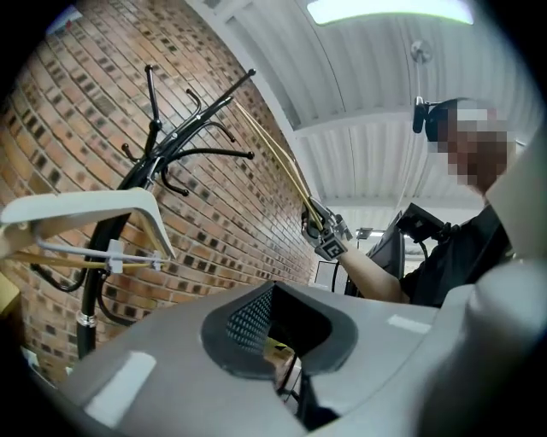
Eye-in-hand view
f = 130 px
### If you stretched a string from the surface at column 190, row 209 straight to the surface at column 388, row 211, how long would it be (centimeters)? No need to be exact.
302 cm

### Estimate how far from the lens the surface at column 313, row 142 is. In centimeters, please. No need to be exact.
Depth: 151 cm.

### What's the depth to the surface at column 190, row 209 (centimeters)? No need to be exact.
51 cm from the camera.

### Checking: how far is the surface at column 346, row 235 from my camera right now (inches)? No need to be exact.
I'd estimate 14 in.

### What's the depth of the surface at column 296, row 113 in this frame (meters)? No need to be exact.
Close to 1.25 m.

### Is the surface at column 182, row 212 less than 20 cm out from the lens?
no

